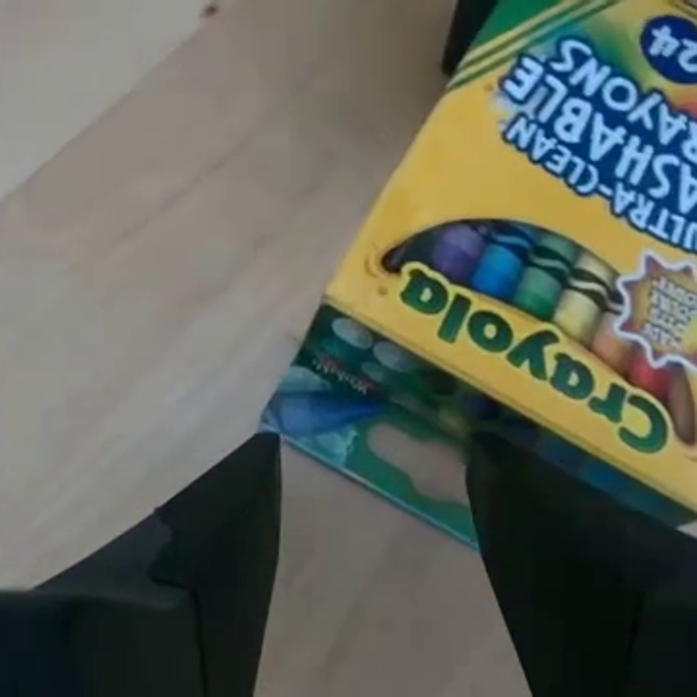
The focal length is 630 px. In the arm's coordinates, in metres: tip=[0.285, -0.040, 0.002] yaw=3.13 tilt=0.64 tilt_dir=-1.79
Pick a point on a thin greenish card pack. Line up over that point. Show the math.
Thin greenish card pack: pixel (403, 419)
Spot straight below the gripper: (371, 466)
Error right in the image: about 0.006 m
Error up in the image: about 0.008 m
Image right, in the arm's axes = (cos(yaw), sin(yaw)) = (cos(3.13), sin(3.13)) = (-1.000, 0.012)
Image up, in the arm's axes = (-sin(yaw), cos(yaw)) = (-0.012, -1.000)
Move = error right * image right + error up * image up = 0.006 * (-1.000, 0.012) + 0.008 * (-0.012, -1.000) = (-0.006, -0.008) m
New position = tip + move = (0.285, -0.040) + (-0.006, -0.008) = (0.279, -0.048) m
Length of the move = sqrt((-0.006)^2 + (-0.008)^2) = 0.010 m
Lined up before moving (within 0.02 m)? 0.010 < 0.02, so yes
